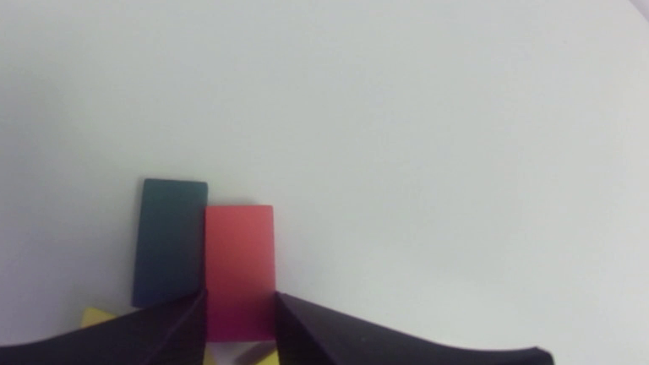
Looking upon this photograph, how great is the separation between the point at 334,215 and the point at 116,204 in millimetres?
74

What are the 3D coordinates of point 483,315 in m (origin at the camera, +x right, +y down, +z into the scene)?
(0.065, 0.050, 0.137)

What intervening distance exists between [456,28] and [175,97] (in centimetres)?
13.6

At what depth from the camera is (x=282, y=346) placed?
11.2cm

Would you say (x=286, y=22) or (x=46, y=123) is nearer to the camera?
(x=46, y=123)

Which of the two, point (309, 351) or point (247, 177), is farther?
point (247, 177)

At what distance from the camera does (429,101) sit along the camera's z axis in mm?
156

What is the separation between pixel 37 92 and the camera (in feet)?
0.388

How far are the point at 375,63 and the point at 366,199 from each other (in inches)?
2.28

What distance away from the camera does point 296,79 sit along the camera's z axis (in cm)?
14.4

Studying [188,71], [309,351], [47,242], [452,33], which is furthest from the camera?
[452,33]

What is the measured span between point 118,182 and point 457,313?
0.131m

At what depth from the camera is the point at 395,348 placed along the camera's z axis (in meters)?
0.069

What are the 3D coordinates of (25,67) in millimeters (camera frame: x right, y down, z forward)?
(-120, -51, 120)

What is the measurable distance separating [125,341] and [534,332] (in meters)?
0.156

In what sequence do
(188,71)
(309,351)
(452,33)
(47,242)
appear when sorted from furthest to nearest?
(452,33) → (188,71) → (47,242) → (309,351)

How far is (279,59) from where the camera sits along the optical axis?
5.70 inches

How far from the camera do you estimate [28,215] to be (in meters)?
0.106

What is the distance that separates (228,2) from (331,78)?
55mm

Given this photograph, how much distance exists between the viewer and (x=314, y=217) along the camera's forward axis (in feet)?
0.430

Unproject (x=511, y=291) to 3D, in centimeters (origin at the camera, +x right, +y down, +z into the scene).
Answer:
(8.0, 4.3, 14.3)

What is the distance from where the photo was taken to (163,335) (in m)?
0.070
